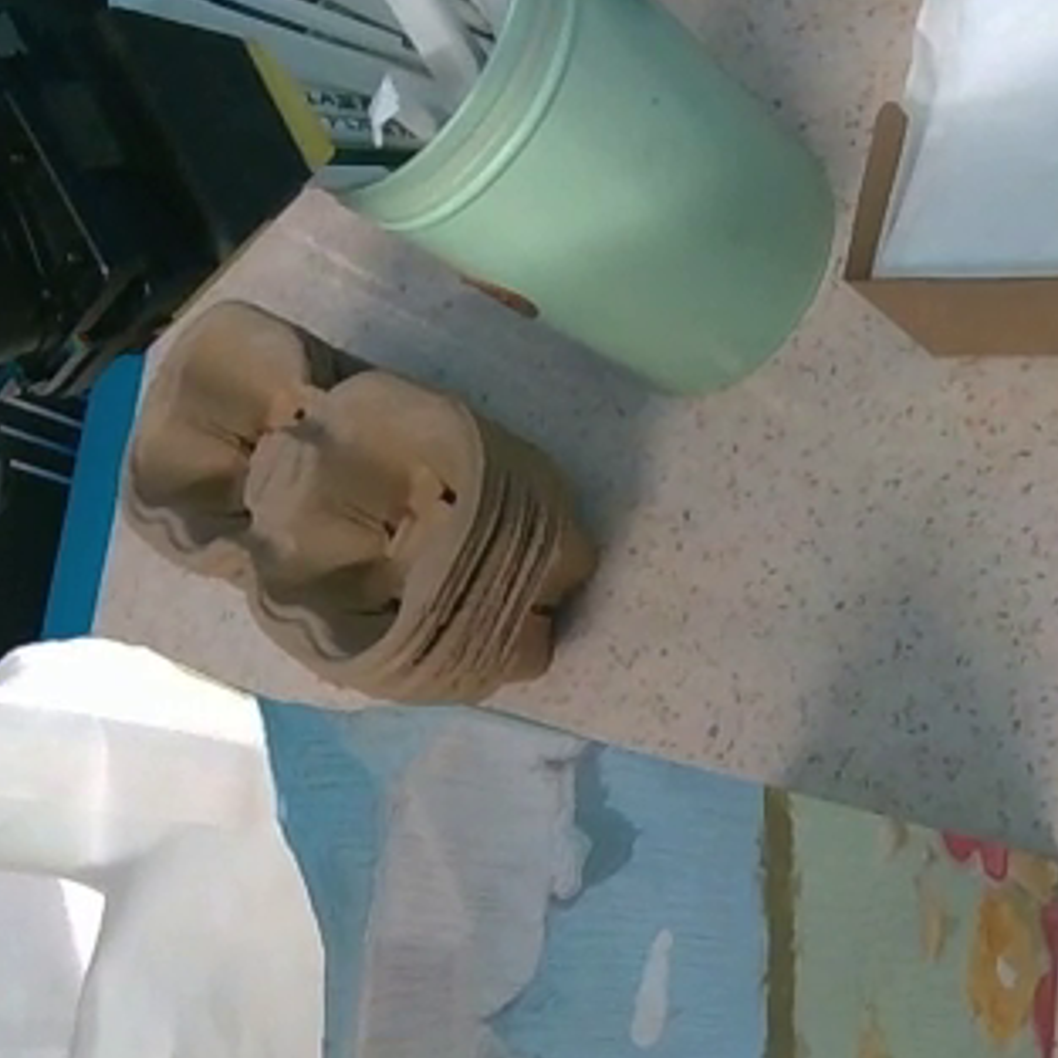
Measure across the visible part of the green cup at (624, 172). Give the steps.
Real span ≈ 9.7 cm
Endpoints: (538, 312), (702, 48)
Span in the image = √((702 - 538)² + (312 - 48)²) = 311 px
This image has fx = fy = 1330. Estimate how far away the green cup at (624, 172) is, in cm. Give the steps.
Depth = focal length × real span / span in the image = 1330 × 9.7 / 311 = 41.5 cm
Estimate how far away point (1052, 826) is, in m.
0.382
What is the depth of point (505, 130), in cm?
36.8
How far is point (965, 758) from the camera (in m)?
0.403
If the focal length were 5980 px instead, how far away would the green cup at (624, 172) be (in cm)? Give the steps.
Depth = focal length × real span / span in the image = 5980 × 9.7 / 311 = 186.5 cm
